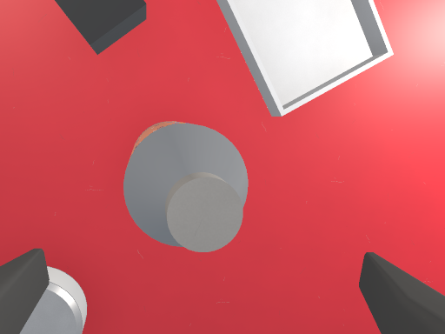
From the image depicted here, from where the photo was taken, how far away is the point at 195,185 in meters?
0.141

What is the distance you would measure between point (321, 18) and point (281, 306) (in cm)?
28.6

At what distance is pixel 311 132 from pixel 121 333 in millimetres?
264

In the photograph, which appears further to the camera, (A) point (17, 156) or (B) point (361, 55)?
(B) point (361, 55)

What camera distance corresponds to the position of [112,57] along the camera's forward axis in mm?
314

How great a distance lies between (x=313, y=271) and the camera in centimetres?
38.1

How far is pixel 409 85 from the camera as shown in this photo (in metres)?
0.376

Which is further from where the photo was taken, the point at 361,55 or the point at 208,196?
the point at 361,55

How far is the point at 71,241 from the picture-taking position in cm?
32.7

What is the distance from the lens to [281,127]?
0.353 metres

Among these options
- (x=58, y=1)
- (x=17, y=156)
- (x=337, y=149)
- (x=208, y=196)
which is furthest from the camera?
(x=337, y=149)

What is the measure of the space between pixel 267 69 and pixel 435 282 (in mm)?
305

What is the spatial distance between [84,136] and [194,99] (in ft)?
0.330

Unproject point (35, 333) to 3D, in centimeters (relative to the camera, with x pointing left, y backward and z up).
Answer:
(15.1, -29.6, -13.4)

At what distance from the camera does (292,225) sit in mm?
369

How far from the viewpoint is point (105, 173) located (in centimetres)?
32.5

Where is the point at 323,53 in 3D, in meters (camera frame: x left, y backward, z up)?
(-0.096, -0.349, 0.107)

